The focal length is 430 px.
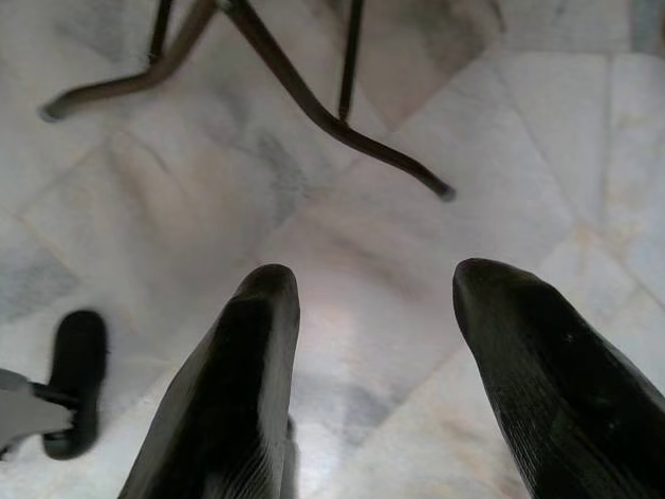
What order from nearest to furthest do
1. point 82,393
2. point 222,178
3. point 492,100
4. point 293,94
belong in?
point 293,94 → point 82,393 → point 222,178 → point 492,100

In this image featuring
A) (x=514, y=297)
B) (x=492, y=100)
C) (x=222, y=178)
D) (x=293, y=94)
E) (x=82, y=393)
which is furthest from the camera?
(x=492, y=100)

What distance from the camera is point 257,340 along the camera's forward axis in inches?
2.59

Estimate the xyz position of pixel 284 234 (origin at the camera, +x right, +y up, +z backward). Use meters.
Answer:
(-0.074, 0.024, -0.668)

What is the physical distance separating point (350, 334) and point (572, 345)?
0.609 metres

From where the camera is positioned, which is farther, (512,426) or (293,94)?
(293,94)

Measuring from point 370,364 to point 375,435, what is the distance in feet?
0.343

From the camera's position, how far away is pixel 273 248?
66.3 cm

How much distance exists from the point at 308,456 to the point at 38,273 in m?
0.476

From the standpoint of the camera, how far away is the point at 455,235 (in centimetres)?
70.2

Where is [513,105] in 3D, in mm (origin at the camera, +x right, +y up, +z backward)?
(336, 268, -791)

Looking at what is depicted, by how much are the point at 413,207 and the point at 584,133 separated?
383 mm

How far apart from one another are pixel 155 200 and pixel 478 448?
0.627 meters

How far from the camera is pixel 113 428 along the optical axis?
603 millimetres

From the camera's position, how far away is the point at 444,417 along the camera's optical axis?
0.661 metres

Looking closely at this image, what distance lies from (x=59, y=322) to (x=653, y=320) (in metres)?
0.950

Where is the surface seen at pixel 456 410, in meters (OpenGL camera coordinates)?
(0.192, -0.250, -0.664)

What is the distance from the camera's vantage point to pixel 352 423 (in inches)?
25.37

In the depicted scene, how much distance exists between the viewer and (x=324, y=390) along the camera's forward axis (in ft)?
2.117

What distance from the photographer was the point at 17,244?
0.623 meters

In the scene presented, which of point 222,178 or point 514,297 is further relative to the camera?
point 222,178

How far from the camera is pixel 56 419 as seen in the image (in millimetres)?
527
